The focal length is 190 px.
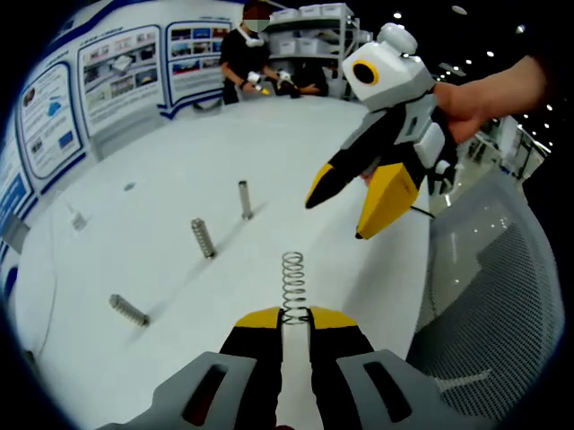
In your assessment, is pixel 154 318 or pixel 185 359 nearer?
pixel 185 359

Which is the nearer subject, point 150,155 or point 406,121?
point 406,121

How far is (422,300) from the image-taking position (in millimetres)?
176

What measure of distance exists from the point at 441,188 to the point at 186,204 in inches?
44.52

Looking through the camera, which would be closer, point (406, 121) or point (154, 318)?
point (406, 121)

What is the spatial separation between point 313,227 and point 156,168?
43.3 centimetres

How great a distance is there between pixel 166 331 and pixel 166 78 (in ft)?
7.74

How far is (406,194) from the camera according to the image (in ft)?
0.34

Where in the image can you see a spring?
[293, 279]

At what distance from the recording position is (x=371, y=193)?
0.11m

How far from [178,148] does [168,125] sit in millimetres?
520

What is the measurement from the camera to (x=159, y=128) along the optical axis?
2.544ft

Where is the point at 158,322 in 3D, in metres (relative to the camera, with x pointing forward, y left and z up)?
(0.149, 0.144, -0.112)

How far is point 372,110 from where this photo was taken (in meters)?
0.16

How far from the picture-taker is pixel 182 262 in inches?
8.26

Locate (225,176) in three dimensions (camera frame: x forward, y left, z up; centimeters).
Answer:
(35.8, 12.9, 8.7)

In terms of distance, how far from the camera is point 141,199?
0.30 m

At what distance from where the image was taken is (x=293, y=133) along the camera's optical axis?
55.4 centimetres
